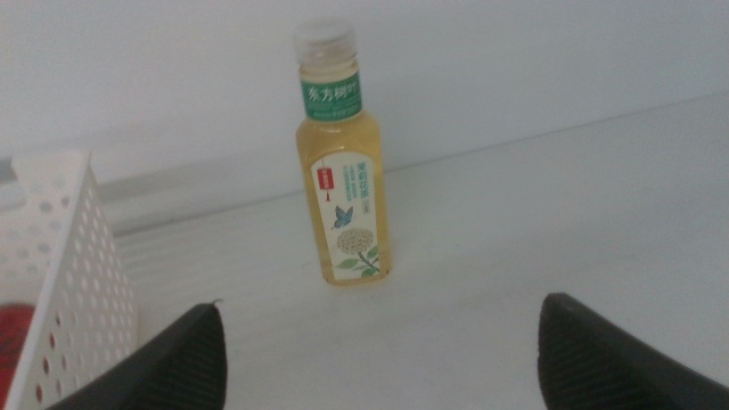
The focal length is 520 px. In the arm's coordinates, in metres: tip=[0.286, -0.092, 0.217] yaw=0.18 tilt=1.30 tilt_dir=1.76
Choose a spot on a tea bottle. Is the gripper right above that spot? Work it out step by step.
Tea bottle: pixel (342, 182)
Where the gripper would land: below the image
Offset right in the image ~ -0.025 m
Offset up in the image ~ 0.233 m
Image right, in the arm's axes = (cos(yaw), sin(yaw)) = (cos(0.18), sin(0.18)) = (0.984, 0.179)
Image up, in the arm's axes = (-sin(yaw), cos(yaw)) = (-0.179, 0.984)
Move = offset right * image right + offset up * image up = -0.025 * (0.984, 0.179) + 0.233 * (-0.179, 0.984) = (-0.066, 0.225) m
Target = tip + move = (0.286, -0.092) + (-0.066, 0.225) = (0.220, 0.133) m
Distance to move = sqrt((-0.066)**2 + 0.225**2) = 0.234 m
Lined up (within 0.02 m)? 0.234 >= 0.02, so no
